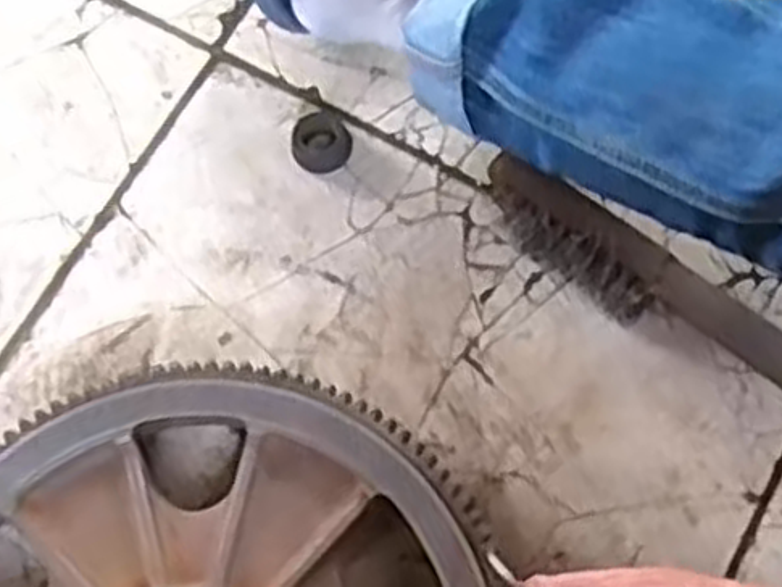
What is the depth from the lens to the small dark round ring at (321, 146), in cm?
68.0
